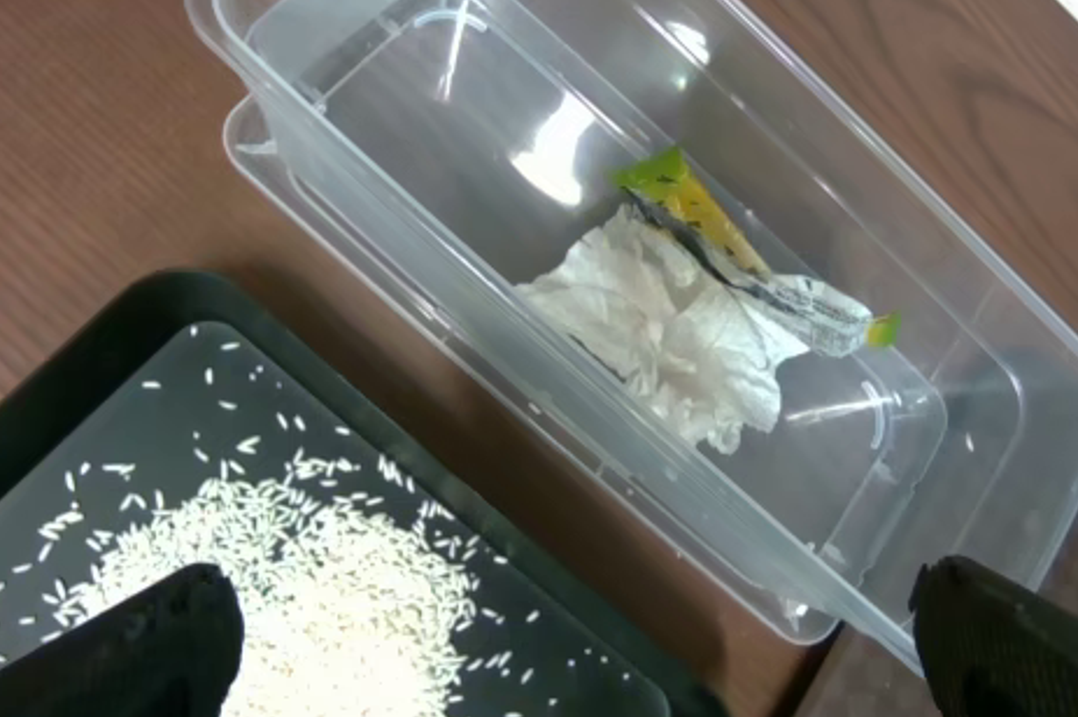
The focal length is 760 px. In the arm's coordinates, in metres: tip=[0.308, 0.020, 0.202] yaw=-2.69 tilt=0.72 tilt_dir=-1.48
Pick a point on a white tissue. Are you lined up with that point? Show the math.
White tissue: at (692, 343)
Where the gripper would land, going straight down: (405, 527)
Gap right in the image ≈ 0.103 m
Gap up in the image ≈ 0.072 m
Image right, in the arm's axes = (cos(yaw), sin(yaw)) = (cos(-2.69), sin(-2.69)) = (-0.900, -0.436)
Image up, in the arm's axes = (-sin(yaw), cos(yaw)) = (0.436, -0.900)
Move = gap right * image right + gap up * image up = 0.103 * (-0.900, -0.436) + 0.072 * (0.436, -0.900) = (-0.061, -0.110) m
New position = tip + move = (0.308, 0.020) + (-0.061, -0.110) = (0.247, -0.090) m
Length of the move = sqrt((-0.061)^2 + (-0.110)^2) = 0.126 m
Lined up (within 0.02 m)? 0.126 >= 0.02, so no
